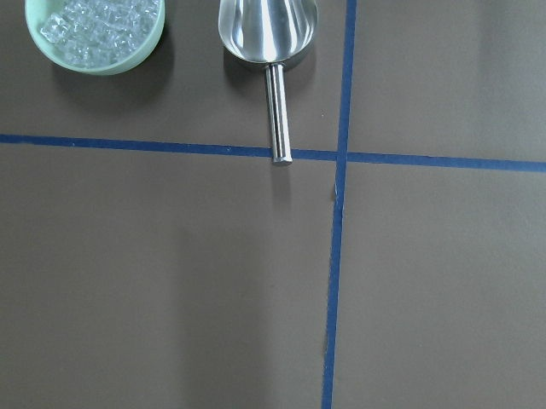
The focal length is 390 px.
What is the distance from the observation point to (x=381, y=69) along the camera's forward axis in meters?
0.408

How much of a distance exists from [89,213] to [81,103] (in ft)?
0.393

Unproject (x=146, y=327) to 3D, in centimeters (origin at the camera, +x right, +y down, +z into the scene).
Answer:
(-13.4, 13.0, 41.3)

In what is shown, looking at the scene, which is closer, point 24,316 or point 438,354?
point 438,354

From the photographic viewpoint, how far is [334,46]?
411mm

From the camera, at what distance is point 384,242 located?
0.401m

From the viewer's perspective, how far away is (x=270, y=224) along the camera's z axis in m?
0.409

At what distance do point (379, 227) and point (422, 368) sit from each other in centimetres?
14.7

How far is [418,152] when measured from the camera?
40.2 centimetres

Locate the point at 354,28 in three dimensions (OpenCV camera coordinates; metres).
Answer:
(0.084, -0.182, 0.411)

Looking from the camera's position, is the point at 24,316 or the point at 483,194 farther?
the point at 24,316

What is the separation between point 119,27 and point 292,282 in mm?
308

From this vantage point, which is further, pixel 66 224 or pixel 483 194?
pixel 66 224

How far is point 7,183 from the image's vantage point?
1.409ft

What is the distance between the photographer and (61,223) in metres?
0.423

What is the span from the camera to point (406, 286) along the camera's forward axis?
15.64 inches

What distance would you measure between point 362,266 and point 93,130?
31.9 centimetres

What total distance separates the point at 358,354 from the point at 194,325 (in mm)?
170

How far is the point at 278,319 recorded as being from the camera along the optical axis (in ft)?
1.326

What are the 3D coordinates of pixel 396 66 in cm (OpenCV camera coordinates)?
(12.6, -14.2, 40.7)

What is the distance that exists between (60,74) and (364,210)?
35.9cm
